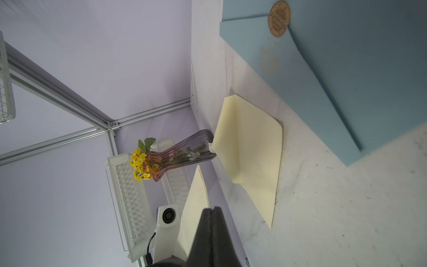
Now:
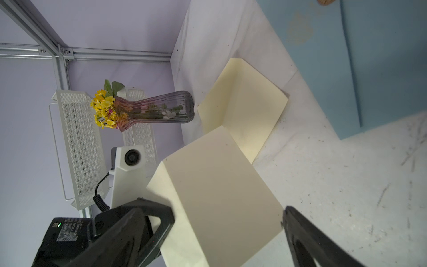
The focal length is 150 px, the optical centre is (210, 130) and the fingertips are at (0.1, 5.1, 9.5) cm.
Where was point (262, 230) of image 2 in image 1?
out of view
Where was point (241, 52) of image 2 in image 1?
[234, 88]
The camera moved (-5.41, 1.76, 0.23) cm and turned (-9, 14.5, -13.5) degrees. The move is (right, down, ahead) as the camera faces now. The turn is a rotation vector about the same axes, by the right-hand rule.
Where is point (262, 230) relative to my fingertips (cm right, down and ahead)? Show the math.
Same point in image 1: out of view, so can't triangulate
Depth by eye ≈ 11.9 cm
Right of the camera ≈ 4.1 cm
Down from the camera ≈ 7.5 cm
Offset = (right, down, depth) − fingertips = (4.1, 7.5, 11.9) − (0.1, 5.1, 9.5) = (4.0, 2.4, 2.4) cm
Would closing now pinch that exact spot? no
